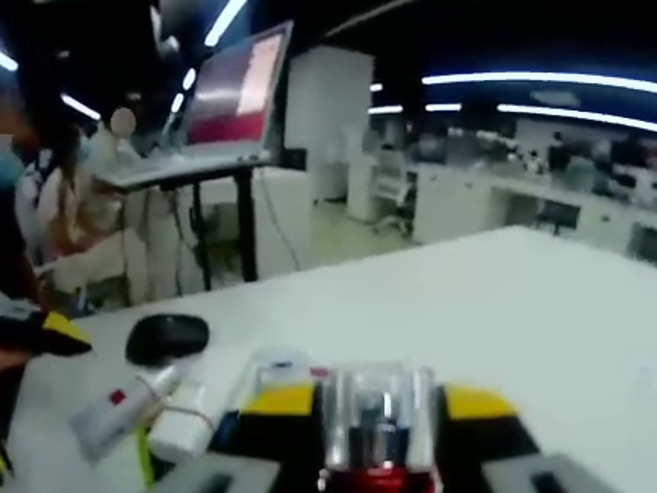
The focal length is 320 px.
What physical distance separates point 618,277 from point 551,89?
190.09 inches

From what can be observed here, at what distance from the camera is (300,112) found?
4429 millimetres

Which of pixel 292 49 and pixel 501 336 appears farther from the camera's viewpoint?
pixel 292 49

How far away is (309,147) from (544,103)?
3737 mm

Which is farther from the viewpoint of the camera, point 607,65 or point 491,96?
point 491,96

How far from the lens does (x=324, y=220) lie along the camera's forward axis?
405.4 cm

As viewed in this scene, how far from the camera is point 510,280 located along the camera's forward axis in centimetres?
48.3

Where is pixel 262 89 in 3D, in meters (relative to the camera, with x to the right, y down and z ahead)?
(-0.127, -0.278, 0.514)

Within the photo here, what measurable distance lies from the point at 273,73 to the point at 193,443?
1.790 ft

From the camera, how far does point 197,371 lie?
0.254 meters

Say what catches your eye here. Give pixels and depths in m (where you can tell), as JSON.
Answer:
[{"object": "tube", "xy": [115, 415]}, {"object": "red band", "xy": [379, 486]}, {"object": "black jar", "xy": [168, 334], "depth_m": 0.299}, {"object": "monitor stand", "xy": [247, 223], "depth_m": 0.749}]

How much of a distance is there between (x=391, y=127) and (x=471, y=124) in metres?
1.306

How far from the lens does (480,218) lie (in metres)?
2.497

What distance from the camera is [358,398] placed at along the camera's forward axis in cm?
9.5

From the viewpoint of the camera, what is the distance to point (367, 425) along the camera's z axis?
0.286ft

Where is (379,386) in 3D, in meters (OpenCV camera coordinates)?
(0.016, 0.047, 0.098)

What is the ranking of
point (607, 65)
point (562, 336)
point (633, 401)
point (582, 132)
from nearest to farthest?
point (633, 401), point (562, 336), point (607, 65), point (582, 132)

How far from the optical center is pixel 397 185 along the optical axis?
348.7 centimetres
